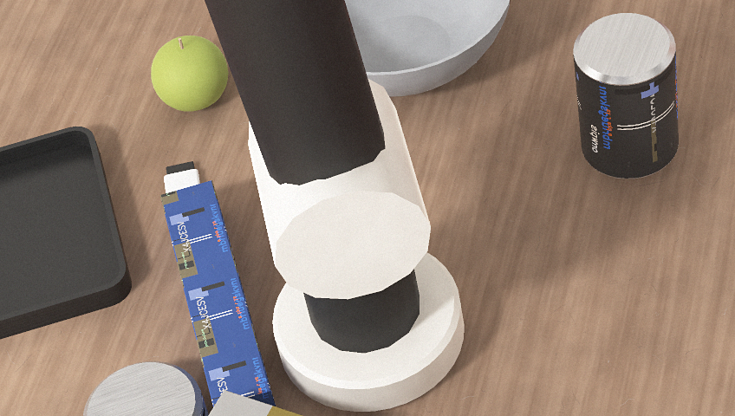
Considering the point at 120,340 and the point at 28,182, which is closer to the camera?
the point at 120,340

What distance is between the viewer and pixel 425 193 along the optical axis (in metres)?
1.516

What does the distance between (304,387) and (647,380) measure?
24.0 centimetres

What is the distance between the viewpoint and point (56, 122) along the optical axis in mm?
1624

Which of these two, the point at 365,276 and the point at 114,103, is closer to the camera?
the point at 365,276

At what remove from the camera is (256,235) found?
151.2 centimetres

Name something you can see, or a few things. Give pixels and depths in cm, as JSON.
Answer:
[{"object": "bowl", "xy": [423, 39], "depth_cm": 162.2}, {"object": "box", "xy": [215, 295], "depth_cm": 143.0}]

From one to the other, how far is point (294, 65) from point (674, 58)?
37.6cm

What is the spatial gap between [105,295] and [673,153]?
0.441 meters

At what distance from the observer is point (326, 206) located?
1237 millimetres

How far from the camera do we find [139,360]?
144.8 cm

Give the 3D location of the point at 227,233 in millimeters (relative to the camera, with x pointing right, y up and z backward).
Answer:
(-107, -19, -1506)

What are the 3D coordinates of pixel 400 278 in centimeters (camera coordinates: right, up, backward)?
(2.2, -4.7, -130.2)

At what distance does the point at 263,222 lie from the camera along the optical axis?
152.0 centimetres

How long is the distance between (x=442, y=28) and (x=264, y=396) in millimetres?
402

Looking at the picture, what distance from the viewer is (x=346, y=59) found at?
119.2cm

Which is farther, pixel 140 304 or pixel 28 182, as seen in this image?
pixel 28 182

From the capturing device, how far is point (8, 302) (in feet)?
4.916
